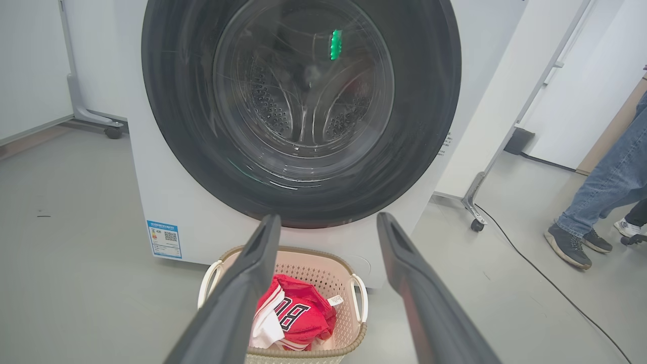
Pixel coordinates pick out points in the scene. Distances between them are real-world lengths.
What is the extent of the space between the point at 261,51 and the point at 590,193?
63.51 inches

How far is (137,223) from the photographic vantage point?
65.5cm

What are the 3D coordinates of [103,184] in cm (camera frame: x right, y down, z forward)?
(-68.2, -2.9, 73.4)

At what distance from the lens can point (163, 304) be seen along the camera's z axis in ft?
1.641

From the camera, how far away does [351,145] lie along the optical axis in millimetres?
445

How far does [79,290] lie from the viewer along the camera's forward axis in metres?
0.464

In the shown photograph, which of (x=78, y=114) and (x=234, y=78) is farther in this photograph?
(x=78, y=114)

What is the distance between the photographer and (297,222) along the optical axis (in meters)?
0.468

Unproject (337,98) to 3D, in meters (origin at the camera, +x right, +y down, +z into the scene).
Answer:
(0.021, -0.161, 0.417)

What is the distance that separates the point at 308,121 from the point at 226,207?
0.792ft

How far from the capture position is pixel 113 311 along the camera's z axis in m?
0.458

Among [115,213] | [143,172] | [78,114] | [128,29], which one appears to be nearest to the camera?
[128,29]

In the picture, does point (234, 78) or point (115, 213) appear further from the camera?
point (115, 213)

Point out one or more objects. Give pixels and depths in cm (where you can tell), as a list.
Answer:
- clothes [303,316]
- door [420,127]: 38.0 cm
- basket [356,329]

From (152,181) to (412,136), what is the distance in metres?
0.479

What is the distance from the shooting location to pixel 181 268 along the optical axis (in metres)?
0.590

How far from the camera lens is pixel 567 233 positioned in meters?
1.241

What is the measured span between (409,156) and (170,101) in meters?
0.373
